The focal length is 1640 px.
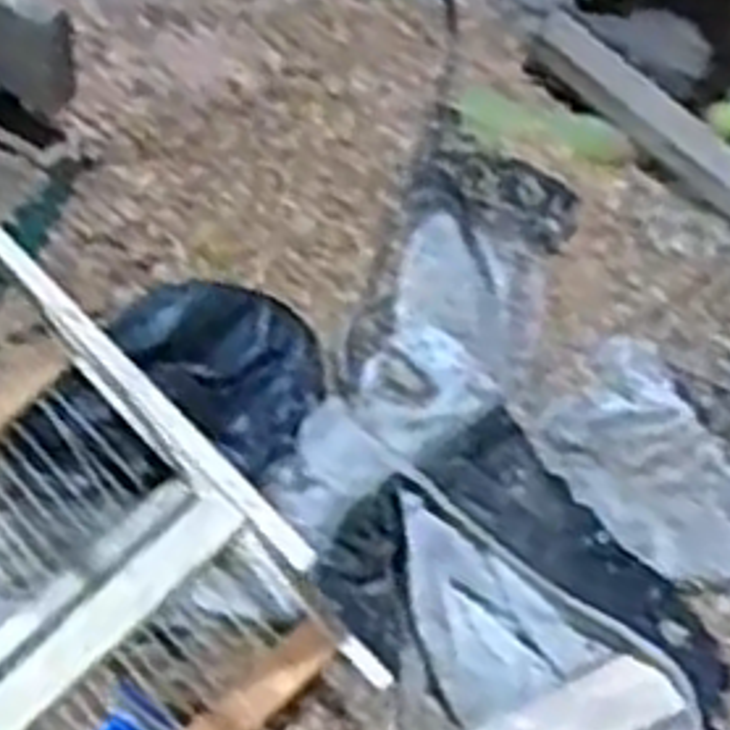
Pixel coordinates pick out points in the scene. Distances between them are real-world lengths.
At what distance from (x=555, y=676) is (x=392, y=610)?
11.1cm

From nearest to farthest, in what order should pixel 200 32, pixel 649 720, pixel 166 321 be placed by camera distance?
pixel 649 720 → pixel 166 321 → pixel 200 32

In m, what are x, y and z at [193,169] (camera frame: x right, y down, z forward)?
(-0.129, -0.146, 1.228)

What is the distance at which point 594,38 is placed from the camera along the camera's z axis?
1.44 m

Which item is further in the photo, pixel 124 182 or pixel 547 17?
pixel 547 17

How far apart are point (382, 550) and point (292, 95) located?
16.65 inches

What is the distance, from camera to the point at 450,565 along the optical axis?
1050mm

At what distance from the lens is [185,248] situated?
4.000 ft

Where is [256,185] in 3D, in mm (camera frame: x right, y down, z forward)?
(-82, -134, 1231)

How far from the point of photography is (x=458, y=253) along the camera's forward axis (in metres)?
1.18

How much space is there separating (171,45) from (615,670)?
59.4cm

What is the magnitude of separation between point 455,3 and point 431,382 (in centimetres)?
47.4

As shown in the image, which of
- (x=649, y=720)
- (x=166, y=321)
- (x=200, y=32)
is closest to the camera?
(x=649, y=720)

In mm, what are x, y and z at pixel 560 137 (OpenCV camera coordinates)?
(160, -186, 1374)

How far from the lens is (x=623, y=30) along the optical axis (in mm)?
1473

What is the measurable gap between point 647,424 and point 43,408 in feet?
1.40

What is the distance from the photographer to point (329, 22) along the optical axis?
1422mm

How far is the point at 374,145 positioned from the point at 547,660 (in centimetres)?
44.1

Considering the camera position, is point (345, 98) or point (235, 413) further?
point (345, 98)

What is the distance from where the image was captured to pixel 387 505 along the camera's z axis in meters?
1.05

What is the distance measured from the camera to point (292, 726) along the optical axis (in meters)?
1.04

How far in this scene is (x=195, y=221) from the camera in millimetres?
1221

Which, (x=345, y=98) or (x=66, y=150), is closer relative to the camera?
(x=66, y=150)
